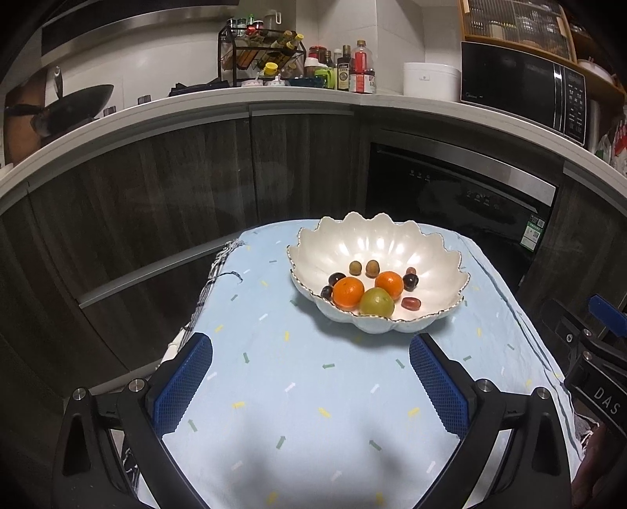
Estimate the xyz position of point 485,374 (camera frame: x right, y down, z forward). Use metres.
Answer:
(0.236, 0.145, 0.234)

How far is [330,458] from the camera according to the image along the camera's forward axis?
17.9 cm

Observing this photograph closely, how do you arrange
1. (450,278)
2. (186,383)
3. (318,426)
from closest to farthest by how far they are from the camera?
(186,383) → (318,426) → (450,278)

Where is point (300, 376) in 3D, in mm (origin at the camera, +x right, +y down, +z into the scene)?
(-10, 130, 263)

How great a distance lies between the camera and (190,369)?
83 millimetres

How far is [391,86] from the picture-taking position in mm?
722

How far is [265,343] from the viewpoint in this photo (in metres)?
0.300

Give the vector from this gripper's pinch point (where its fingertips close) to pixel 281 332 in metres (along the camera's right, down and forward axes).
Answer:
(-0.038, 0.055, 0.187)

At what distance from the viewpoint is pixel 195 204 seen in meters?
0.529

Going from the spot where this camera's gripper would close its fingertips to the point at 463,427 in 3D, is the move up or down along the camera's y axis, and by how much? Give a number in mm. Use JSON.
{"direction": "down", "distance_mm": 19}

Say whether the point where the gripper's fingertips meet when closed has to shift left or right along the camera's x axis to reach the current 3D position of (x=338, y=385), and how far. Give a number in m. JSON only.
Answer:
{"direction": "right", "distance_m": 0.034}

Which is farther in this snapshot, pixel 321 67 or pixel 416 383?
pixel 321 67

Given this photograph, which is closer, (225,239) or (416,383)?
(416,383)

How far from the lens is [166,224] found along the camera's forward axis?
0.503 metres

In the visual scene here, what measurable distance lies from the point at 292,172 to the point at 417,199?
0.383 metres

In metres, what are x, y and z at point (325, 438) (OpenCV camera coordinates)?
(0.017, 0.175, 0.198)

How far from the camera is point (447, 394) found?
0.225 feet

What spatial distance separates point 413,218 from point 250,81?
0.725m

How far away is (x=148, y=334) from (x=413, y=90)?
1.264 meters

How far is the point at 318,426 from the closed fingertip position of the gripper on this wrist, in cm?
15.4

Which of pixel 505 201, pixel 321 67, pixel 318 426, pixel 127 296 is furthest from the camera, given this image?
pixel 321 67

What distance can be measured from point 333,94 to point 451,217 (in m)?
0.490

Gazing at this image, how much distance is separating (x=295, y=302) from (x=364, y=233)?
8.02 inches

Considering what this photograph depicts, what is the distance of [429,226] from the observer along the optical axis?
561 millimetres

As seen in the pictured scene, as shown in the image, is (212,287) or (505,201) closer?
(212,287)

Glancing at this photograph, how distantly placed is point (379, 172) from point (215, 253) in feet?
1.883

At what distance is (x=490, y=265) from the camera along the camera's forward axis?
41.9cm
